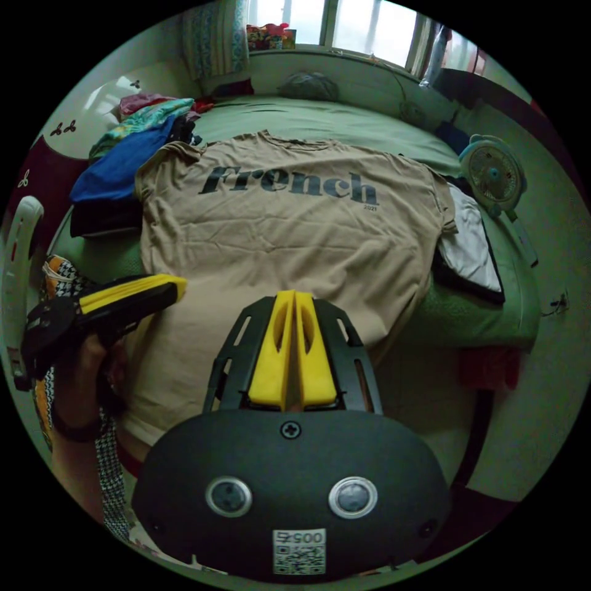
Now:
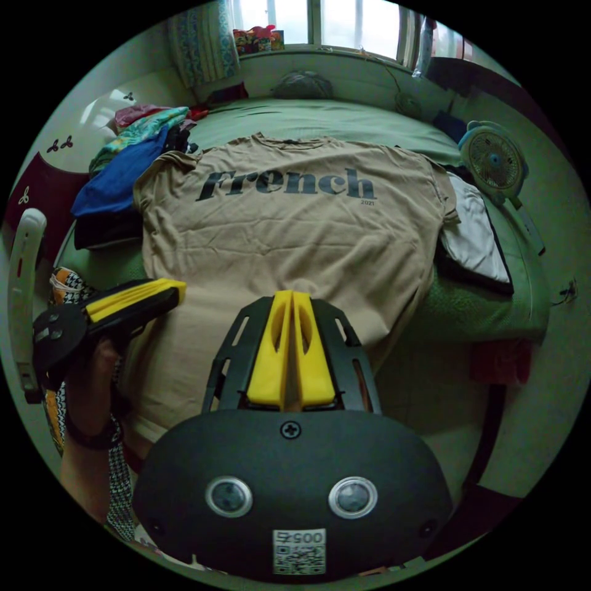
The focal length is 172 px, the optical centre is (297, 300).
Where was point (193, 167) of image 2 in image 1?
[197, 160]
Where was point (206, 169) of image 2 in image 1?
[210, 163]
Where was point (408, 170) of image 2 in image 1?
[410, 179]
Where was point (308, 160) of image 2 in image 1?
[313, 162]
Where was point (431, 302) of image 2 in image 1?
[427, 307]
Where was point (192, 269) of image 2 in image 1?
[192, 263]
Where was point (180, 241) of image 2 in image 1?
[180, 234]
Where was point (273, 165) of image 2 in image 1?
[279, 164]
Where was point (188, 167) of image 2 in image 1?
[191, 159]
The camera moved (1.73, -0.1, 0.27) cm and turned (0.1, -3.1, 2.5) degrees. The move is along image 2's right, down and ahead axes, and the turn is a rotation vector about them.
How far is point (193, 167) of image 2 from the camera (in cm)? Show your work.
In image 1: (197, 160)
Lens distortion: too large to triangulate
Estimated depth ~ 32.9 cm
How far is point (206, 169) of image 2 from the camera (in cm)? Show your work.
In image 1: (210, 163)
Lens distortion: too large to triangulate
Estimated depth ~ 33.2 cm
